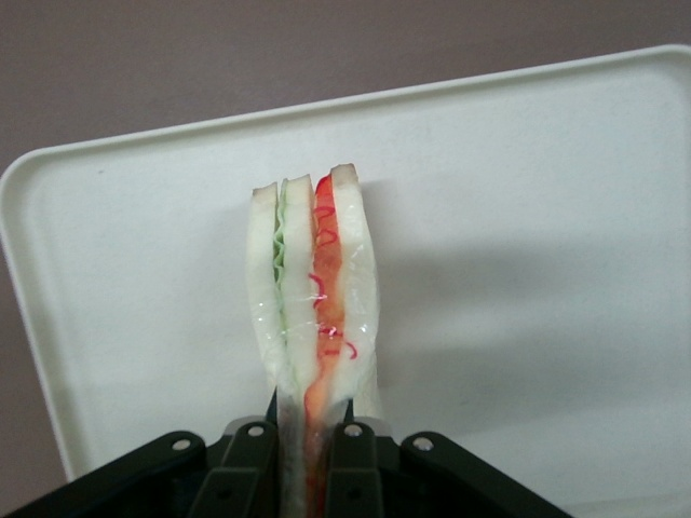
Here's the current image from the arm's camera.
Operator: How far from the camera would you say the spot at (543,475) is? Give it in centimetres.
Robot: 24.5 cm
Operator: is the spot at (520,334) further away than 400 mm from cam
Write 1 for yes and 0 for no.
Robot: 0
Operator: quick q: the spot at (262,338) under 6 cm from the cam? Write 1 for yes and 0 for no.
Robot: 0
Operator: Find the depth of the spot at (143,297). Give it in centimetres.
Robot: 23.7 cm
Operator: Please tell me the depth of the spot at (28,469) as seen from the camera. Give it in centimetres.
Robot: 25.6 cm
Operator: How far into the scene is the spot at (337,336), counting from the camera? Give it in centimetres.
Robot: 13.6 cm
